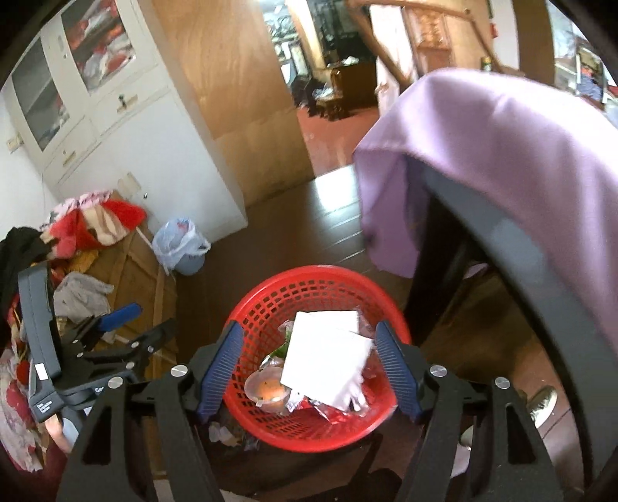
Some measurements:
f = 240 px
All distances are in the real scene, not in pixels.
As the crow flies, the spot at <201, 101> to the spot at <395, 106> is 133.4 centimetres.
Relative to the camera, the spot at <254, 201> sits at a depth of 156.4 centimetres.
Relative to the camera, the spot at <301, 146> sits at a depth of 142.7 centimetres.
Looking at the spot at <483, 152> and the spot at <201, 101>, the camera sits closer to the spot at <483, 152>.
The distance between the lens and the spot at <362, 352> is 24.2 centimetres.
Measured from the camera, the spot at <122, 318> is 19.8 centimetres away.
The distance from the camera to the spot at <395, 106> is 15.8 centimetres.
